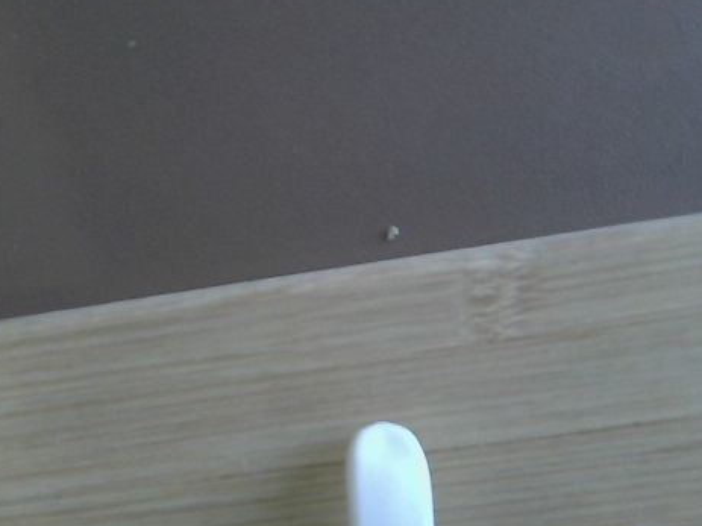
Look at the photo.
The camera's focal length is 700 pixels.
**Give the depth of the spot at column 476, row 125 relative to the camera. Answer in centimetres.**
16.5 centimetres from the camera.

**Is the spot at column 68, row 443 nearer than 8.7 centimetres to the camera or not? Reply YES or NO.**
NO

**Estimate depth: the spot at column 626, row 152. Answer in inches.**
6.5 inches, roughly.

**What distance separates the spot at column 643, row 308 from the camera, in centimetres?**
Close to 15.0 centimetres.

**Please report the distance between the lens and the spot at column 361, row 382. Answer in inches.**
Approximately 6.0 inches.

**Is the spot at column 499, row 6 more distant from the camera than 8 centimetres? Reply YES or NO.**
YES

